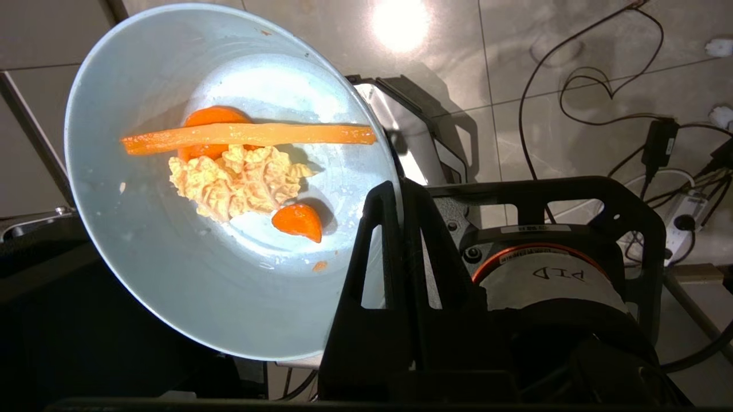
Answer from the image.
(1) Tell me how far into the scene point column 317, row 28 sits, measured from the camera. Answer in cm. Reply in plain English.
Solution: The depth is 102.8 centimetres.
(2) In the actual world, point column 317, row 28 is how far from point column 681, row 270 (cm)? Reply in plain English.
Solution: Close to 127.6 centimetres.
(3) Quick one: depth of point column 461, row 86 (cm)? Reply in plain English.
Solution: Estimated at 101.0 centimetres.
